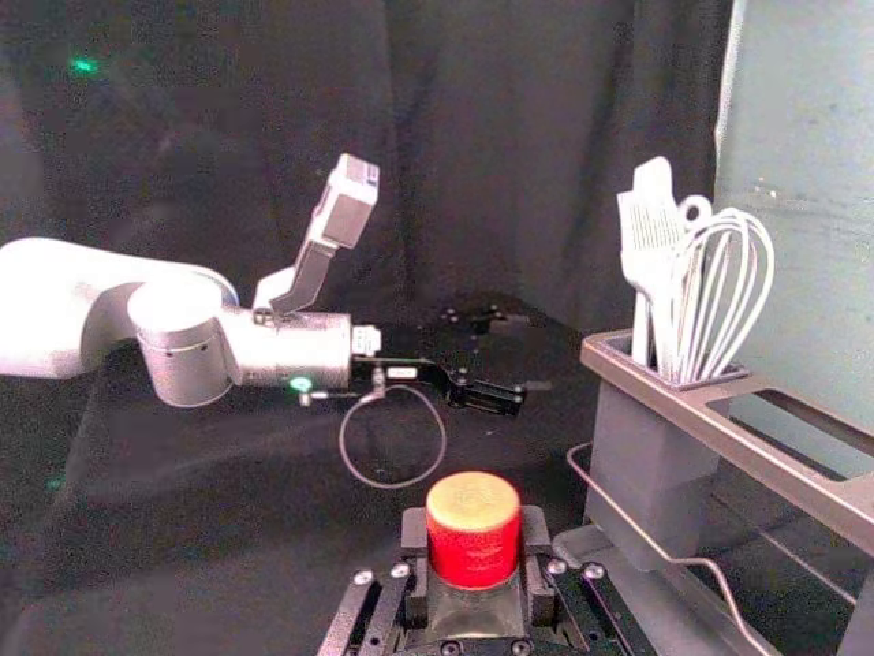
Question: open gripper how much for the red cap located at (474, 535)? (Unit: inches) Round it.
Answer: 1 in.

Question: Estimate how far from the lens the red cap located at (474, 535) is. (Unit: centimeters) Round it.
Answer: 13 cm.

